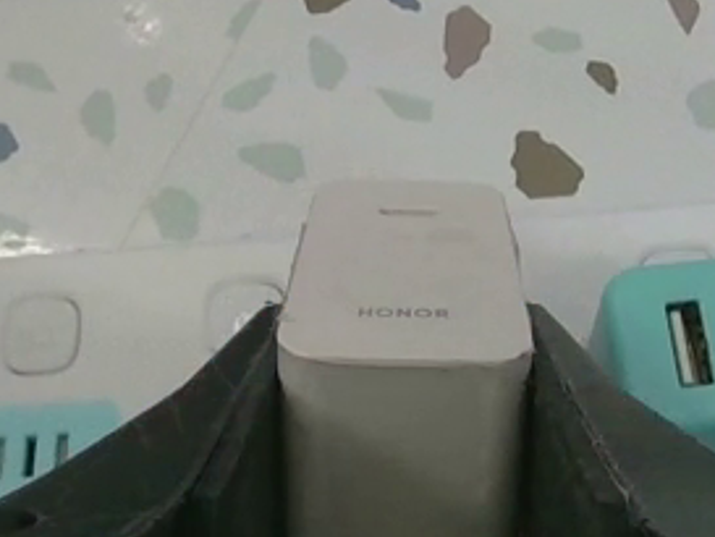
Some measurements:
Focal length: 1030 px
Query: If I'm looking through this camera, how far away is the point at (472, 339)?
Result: 115 mm
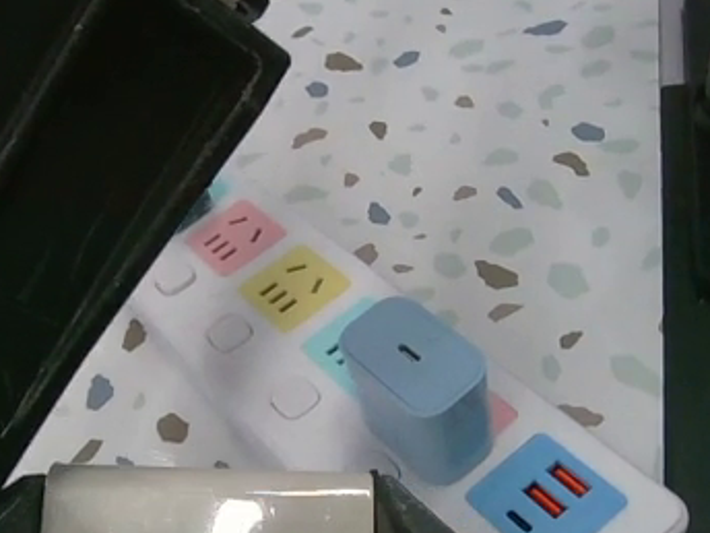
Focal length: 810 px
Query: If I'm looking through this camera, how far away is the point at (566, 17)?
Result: 462 mm
